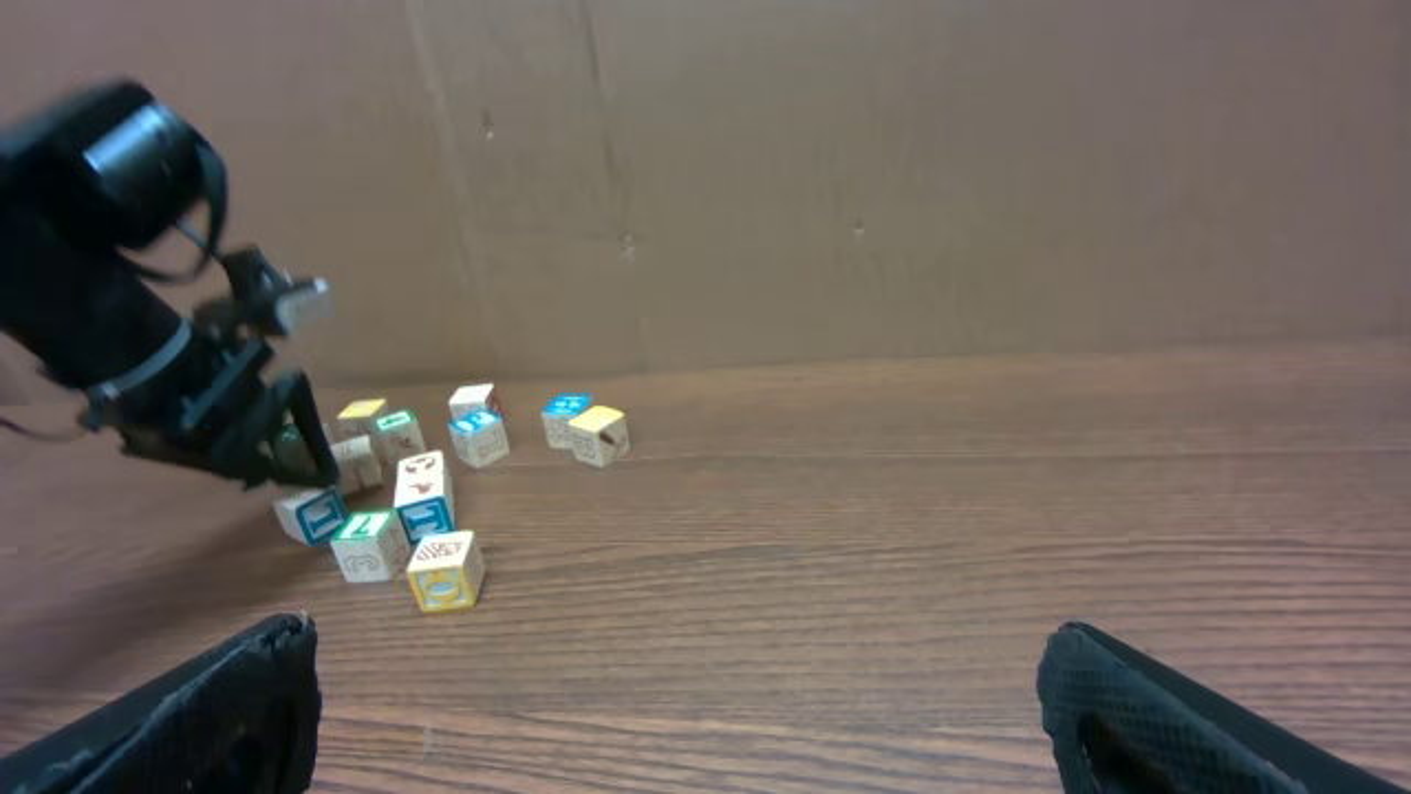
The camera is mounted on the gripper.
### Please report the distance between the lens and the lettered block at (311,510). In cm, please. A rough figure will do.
roughly 46 cm

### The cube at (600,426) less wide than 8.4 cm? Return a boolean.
true

